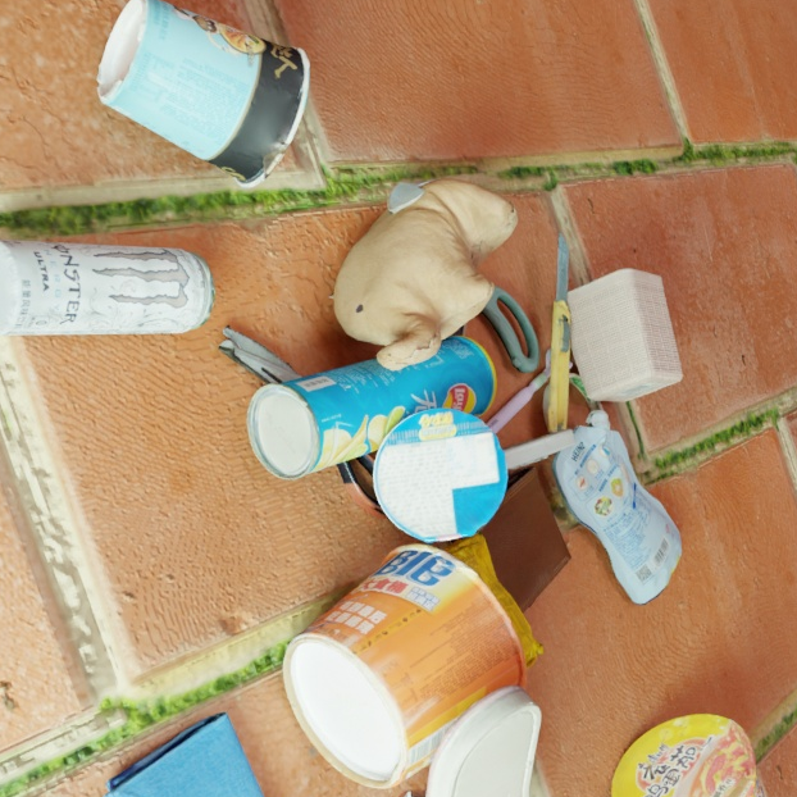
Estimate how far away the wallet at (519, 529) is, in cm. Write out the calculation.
Opposite edges: (509, 481), (548, 586)
True size ≈ 9.9 cm
Size in the image = √((548 − 509)² + (586 − 481)²) = 112 px
Focal length ≈ 1180 px
Distance from the camera = focal length × true size ÷ size in the image = 1180 × 9.9 ÷ 112 = 104.3 cm
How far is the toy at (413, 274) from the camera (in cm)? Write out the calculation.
Opposite edges: (355, 339), (499, 196)
True size ≈ 16.1 cm
Size in the image = √((499 − 355)² + (339 − 196)²) = 203 px
Distance from the camera = focal length × true size ÷ size in the image = 1180 × 16.1 ÷ 203 = 93.6 cm
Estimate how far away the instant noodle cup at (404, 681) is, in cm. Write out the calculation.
Opposite edges: (312, 744), (491, 590)
True size ≈ 16.6 cm
Size in the image = √((491 − 312)² + (744 − 590)²) = 236 px
Distance from the camera = focal length × true size ÷ size in the image = 1180 × 16.6 ÷ 236 = 83.0 cm
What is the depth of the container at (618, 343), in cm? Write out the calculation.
Opposite edges: (608, 273), (637, 398)
True size ≈ 12.9 cm
Size in the image = √((637 − 608)² + (398 − 273)²) = 128 px
Distance from the camera = focal length × true size ÷ size in the image = 1180 × 12.9 ÷ 128 = 118.9 cm
